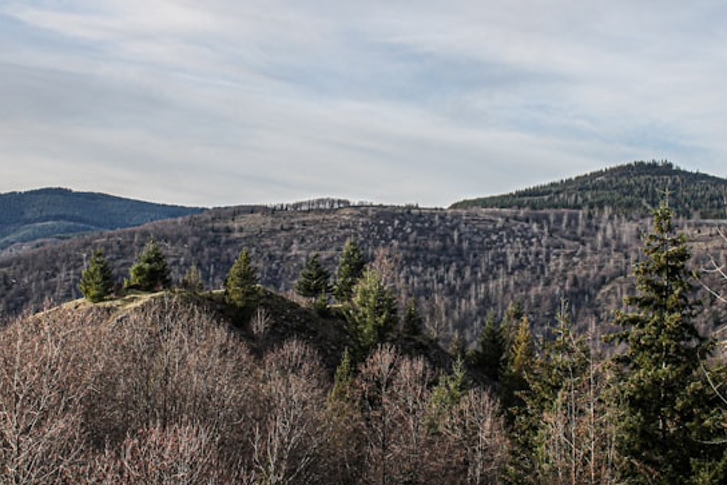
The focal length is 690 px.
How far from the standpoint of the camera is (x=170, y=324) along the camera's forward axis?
51267 millimetres

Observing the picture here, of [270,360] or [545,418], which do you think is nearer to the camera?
[545,418]

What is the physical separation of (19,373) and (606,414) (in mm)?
22293

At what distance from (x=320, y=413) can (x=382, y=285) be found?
29.7m

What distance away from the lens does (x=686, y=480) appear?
24504 millimetres

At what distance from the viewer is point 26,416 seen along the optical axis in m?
20.6

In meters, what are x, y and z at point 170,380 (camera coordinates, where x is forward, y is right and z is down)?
(40.87, -11.58, 8.22)

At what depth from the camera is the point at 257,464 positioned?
101 ft

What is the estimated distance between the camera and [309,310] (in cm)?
7324

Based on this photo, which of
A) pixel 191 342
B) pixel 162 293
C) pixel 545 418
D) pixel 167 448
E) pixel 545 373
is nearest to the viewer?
pixel 167 448

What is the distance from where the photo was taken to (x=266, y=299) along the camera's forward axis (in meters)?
68.4

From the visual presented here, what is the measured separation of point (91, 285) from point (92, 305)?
6.17 ft

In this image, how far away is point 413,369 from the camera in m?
56.1

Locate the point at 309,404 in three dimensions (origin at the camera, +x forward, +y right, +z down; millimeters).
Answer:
(38452, -3083, 8885)

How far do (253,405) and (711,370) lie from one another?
28257mm

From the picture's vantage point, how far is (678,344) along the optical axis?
25.5 m

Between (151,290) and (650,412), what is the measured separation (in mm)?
46933

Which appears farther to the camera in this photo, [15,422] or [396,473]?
[396,473]

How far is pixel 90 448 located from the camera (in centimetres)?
3080

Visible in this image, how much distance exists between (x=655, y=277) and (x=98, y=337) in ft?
116

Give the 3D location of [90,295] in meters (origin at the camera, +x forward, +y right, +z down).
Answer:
(59.30, -24.09, 4.76)

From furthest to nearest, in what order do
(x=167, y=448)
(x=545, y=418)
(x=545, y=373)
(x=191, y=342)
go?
(x=191, y=342) > (x=545, y=373) > (x=545, y=418) > (x=167, y=448)
